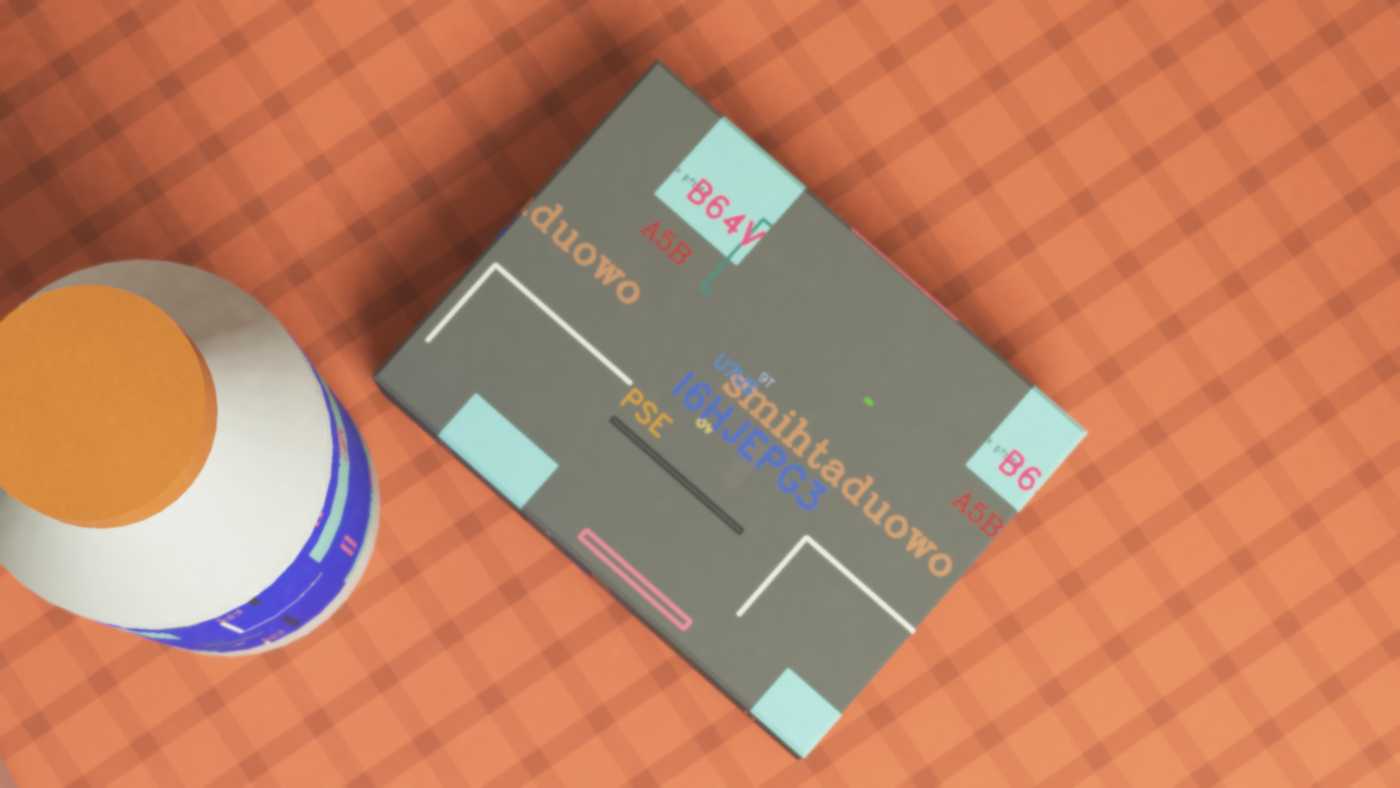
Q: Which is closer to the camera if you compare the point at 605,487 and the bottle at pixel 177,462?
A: the bottle at pixel 177,462
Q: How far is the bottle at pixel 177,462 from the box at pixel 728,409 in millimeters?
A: about 145 millimeters
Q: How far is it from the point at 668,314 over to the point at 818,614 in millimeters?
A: about 54 millimeters
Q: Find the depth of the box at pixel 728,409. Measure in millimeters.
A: about 568 millimeters
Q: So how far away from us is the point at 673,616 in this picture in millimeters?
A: about 563 millimeters
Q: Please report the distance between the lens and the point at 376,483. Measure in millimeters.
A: about 589 millimeters
